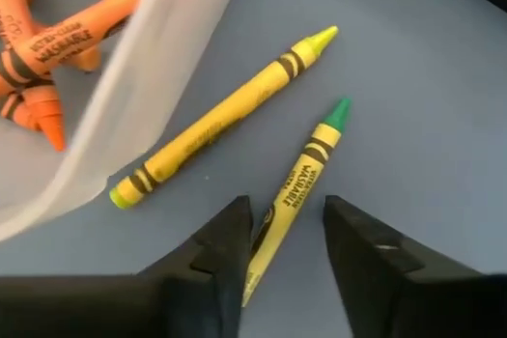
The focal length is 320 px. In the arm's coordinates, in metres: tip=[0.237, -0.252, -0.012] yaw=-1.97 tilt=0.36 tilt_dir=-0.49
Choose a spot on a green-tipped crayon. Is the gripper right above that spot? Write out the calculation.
Green-tipped crayon: at (299, 187)
Spot straight below the gripper: (286, 218)
Offset right in the picture ≈ 0.003 m
Offset up in the picture ≈ 0.011 m
Picture right, in the arm's axes = (cos(yaw), sin(yaw)) = (cos(-1.97), sin(-1.97)) = (-0.389, -0.921)
Picture up, in the arm's axes = (-sin(yaw), cos(yaw)) = (0.921, -0.389)
Move = offset right × picture right + offset up × picture up = 0.003 × (-0.389, -0.921) + 0.011 × (0.921, -0.389) = (0.009, -0.007) m
Goal = tip + move = (0.237, -0.252) + (0.009, -0.007) = (0.246, -0.259) m
Distance to move = √(0.009² + (-0.007)²) = 0.011 m
Lined up (within 0.02 m)? 0.011 < 0.02, so yes
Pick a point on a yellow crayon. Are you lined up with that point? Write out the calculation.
Yellow crayon: at (222, 116)
Spot straight below the gripper: (286, 218)
Offset right in the picture ≈ -0.022 m
Offset up in the picture ≈ 0.034 m
Picture right, in the arm's axes = (cos(yaw), sin(yaw)) = (cos(-1.97), sin(-1.97)) = (-0.389, -0.921)
Picture up, in the arm's axes = (-sin(yaw), cos(yaw)) = (0.921, -0.389)
Move = offset right × picture right + offset up × picture up = -0.022 × (-0.389, -0.921) + 0.034 × (0.921, -0.389) = (0.040, 0.007) m
Goal = tip + move = (0.237, -0.252) + (0.040, 0.007) = (0.277, -0.245) m
Distance to move = √(0.040² + 0.007²) = 0.041 m
Lined up (within 0.02 m)? 0.041 ≥ 0.02, so no
